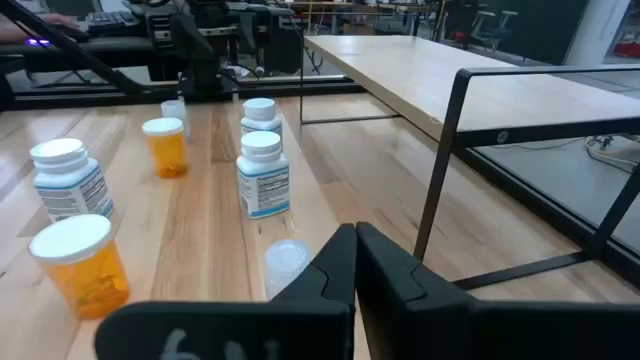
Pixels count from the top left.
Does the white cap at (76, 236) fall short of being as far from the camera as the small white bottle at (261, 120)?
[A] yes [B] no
A
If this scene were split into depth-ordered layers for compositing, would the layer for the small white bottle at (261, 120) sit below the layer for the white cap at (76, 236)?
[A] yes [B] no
A
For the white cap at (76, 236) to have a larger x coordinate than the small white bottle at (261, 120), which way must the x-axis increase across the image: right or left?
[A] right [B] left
B
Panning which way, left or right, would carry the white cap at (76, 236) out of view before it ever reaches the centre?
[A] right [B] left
A
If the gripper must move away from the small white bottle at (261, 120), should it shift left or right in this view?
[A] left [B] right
B
